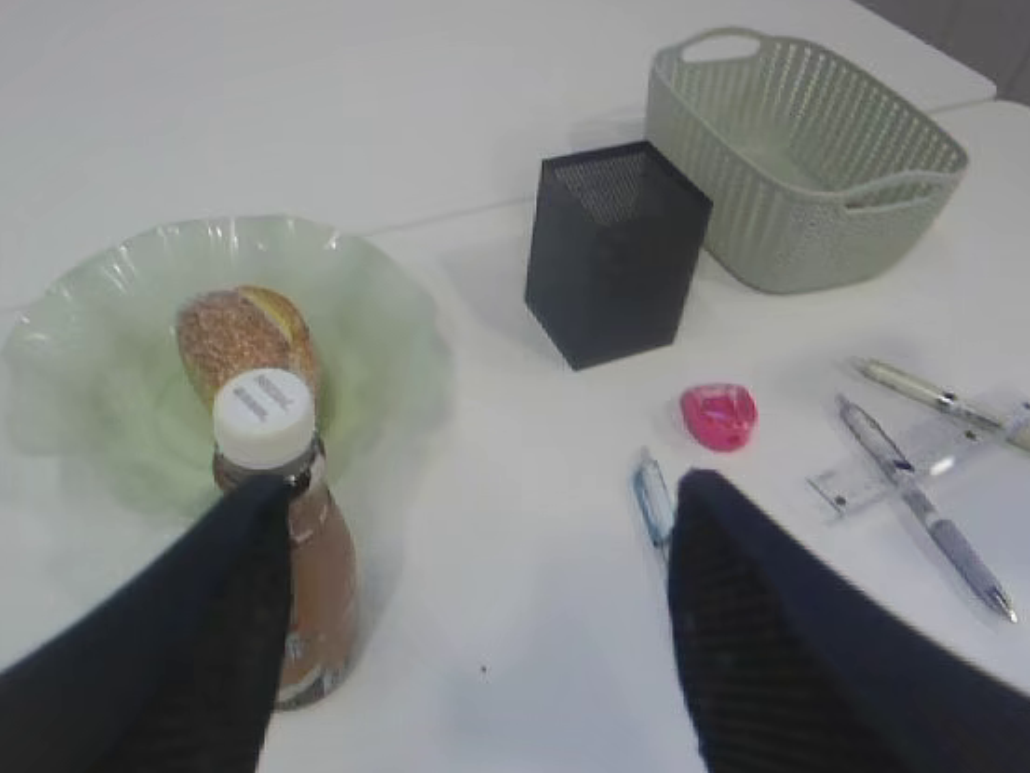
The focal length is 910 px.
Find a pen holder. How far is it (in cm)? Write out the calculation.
Pixel: (621, 218)
Edge pixels: (603, 362), (631, 144)
Apparent size = √((631 - 603)² + (362 - 144)²) = 220 px
Physical size ≈ 13.0 cm
Distance from the camera = focal length × physical size / apparent size = 910 × 13.0 / 220 = 53.8 cm
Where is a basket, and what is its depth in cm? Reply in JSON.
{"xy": [824, 172], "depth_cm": 70.0}
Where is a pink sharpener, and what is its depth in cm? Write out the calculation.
Pixel: (716, 410)
Edge pixels: (684, 418), (757, 418)
Apparent size = 757 - 684 = 73 px
Physical size ≈ 3.8 cm
Distance from the camera = focal length × physical size / apparent size = 910 × 3.8 / 73 = 47.4 cm
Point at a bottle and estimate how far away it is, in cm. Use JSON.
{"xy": [265, 423], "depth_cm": 29.2}
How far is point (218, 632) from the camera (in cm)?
9.0
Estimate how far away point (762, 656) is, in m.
0.087
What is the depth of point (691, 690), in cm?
11.0
